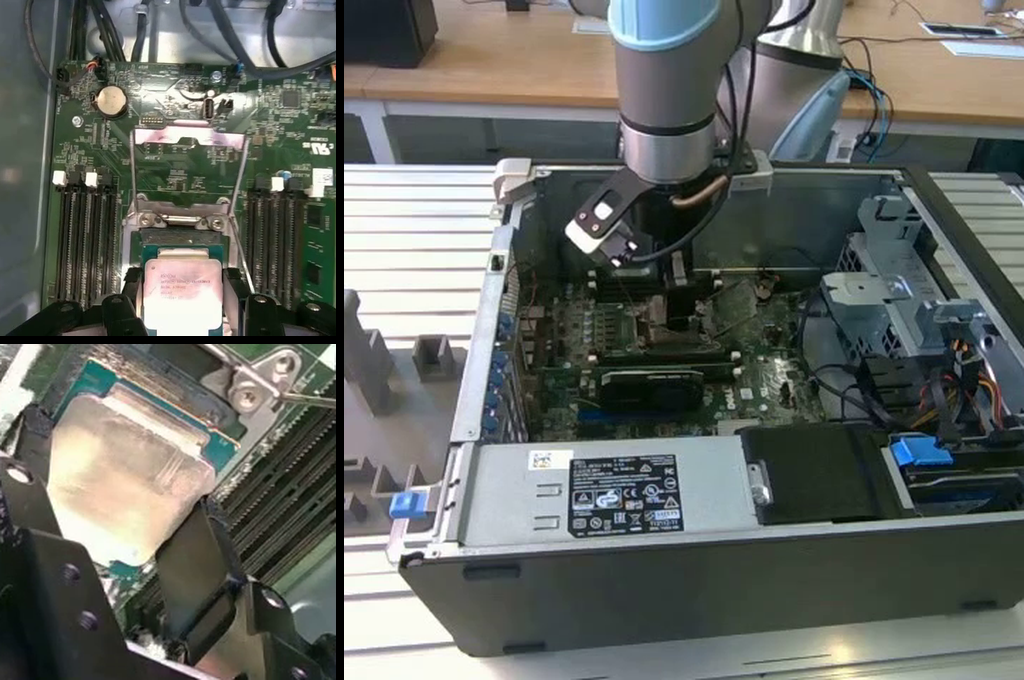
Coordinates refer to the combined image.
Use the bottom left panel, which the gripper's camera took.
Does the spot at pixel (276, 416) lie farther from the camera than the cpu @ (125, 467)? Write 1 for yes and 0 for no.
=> 1
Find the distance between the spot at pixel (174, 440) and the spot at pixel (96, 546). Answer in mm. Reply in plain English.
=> The estimated distance from the spot at pixel (96, 546) to the spot at pixel (174, 440) is 37 mm.
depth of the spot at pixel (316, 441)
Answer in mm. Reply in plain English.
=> Relative to the camera, the spot at pixel (316, 441) sits at a depth of 184 mm.
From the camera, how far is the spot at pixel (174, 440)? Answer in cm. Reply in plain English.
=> The range from the camera to the spot at pixel (174, 440) is 14.1 cm.
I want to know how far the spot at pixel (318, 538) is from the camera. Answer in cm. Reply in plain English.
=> Looking through the camera, the spot at pixel (318, 538) is about 20.6 cm away.
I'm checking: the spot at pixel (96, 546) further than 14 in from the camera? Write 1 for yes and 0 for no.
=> 0
